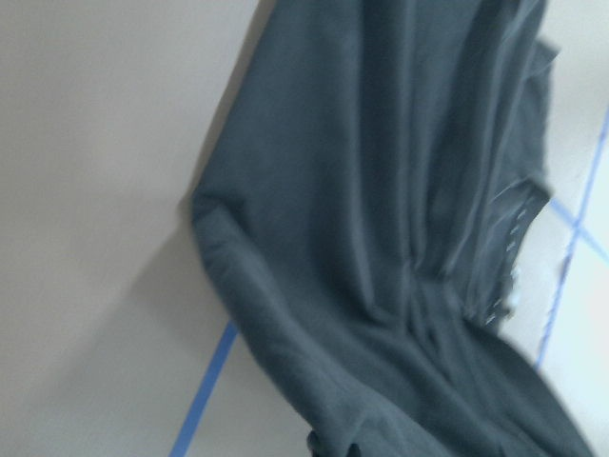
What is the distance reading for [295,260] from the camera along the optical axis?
31.5cm

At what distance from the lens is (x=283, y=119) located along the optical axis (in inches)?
11.98

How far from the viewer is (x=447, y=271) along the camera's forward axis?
405 mm

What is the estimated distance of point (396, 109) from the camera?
35.4cm

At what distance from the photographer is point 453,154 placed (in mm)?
405

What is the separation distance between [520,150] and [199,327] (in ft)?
1.246

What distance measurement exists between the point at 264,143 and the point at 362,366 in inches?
7.37

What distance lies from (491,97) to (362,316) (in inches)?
9.69

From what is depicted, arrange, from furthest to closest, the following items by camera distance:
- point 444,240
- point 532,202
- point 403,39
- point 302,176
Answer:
1. point 532,202
2. point 444,240
3. point 403,39
4. point 302,176

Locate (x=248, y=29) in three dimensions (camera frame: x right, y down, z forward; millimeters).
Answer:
(-37, -132, 289)

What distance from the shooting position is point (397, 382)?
1.195 feet

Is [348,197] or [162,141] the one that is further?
[348,197]

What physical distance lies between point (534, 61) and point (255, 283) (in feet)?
1.293

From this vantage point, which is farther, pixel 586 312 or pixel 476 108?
pixel 586 312

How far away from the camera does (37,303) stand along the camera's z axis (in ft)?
0.759

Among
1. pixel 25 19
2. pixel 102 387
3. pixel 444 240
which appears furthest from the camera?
pixel 444 240

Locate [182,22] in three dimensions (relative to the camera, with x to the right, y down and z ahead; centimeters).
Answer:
(-7.4, -12.5, 26.5)

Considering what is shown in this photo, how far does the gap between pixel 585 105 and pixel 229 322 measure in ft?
1.735

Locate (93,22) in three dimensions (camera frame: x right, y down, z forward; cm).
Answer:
(-11.4, -11.3, 23.8)

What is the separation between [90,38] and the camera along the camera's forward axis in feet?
0.781

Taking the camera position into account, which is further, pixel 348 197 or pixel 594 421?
pixel 594 421

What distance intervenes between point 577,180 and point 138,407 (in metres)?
0.550

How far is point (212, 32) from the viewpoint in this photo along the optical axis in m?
0.276
